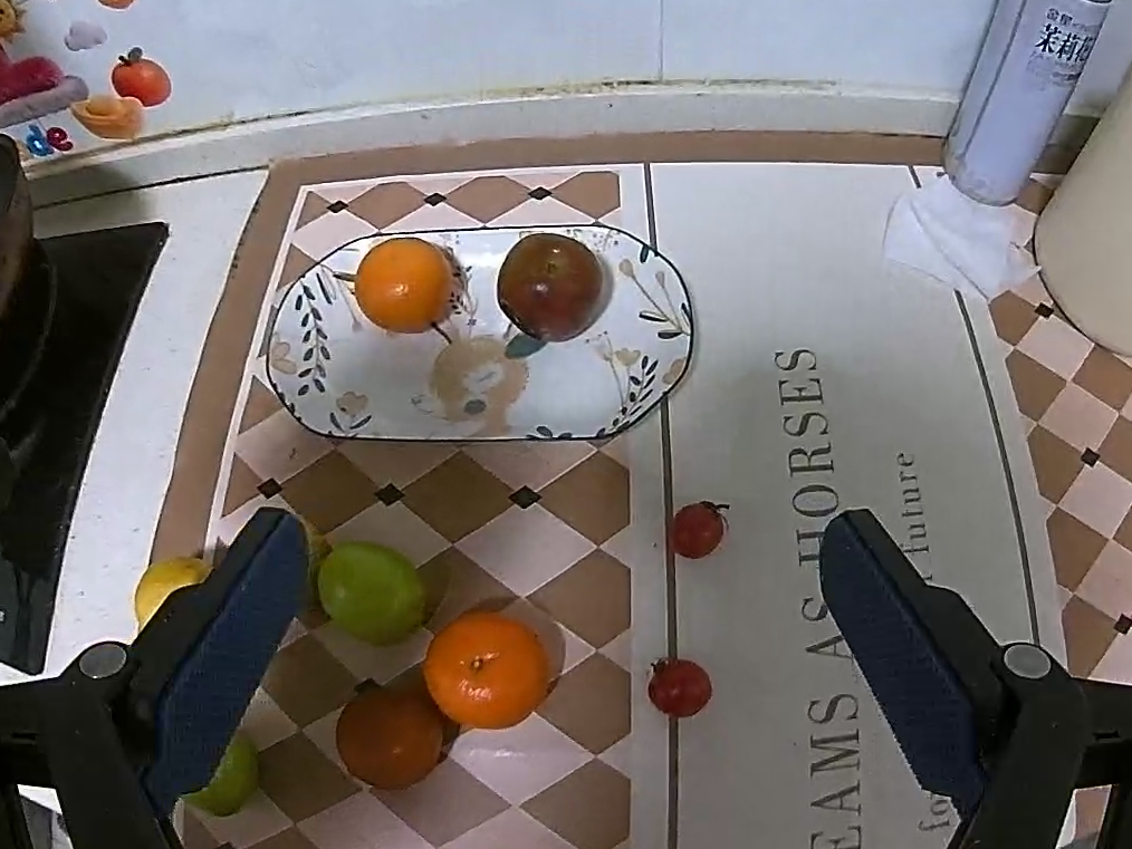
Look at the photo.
Does a band rising from the image's bottom edge touch the red fruit at <680, 688> before it touches the brownish apple? -> Yes.
Picture a shutter sliding up over the image from the bottom. Which gets covered first: the large orange at <488, 663> or the brownish apple? -> The large orange.
If someone meant to list the red fruit at <680, 688> and the large orange at <488, 663> from right to left but mistakenly went left to right, which would they name first, the red fruit at <680, 688> or the large orange at <488, 663>? -> The large orange.
